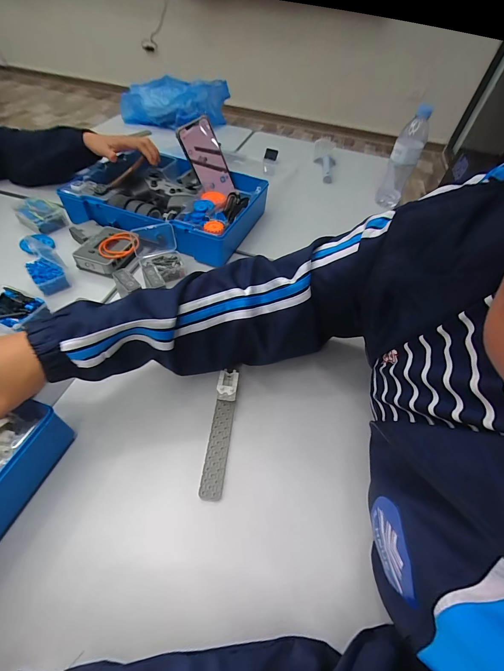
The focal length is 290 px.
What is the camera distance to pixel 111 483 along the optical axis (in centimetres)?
33.7

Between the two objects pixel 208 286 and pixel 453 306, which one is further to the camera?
pixel 208 286

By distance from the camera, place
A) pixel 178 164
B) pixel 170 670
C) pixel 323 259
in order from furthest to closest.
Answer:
pixel 178 164
pixel 323 259
pixel 170 670

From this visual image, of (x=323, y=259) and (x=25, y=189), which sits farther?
(x=25, y=189)

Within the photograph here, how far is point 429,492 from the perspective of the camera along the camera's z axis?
18.9 cm

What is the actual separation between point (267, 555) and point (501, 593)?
0.213m

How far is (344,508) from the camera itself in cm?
33.2

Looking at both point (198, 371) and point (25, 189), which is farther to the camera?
point (25, 189)

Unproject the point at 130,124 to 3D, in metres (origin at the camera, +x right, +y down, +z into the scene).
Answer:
(-0.430, -0.745, 1.038)

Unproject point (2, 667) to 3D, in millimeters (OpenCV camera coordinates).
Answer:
(-209, 279, 246)

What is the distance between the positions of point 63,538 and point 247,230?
1.911ft

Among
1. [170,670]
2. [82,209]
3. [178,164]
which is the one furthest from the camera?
[178,164]

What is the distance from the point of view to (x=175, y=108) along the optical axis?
0.954 m

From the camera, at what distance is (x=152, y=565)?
293 millimetres

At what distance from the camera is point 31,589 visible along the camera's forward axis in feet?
0.903

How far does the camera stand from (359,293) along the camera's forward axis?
29.8 cm

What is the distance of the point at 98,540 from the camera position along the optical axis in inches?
12.02

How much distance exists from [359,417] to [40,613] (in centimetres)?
39.3

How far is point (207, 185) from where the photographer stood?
0.652 m

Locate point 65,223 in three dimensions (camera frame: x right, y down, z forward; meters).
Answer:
(-0.397, -0.240, 0.627)

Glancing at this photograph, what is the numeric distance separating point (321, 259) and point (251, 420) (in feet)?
0.735

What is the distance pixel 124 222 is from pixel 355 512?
0.604 meters

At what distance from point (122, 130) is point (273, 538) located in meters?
1.296
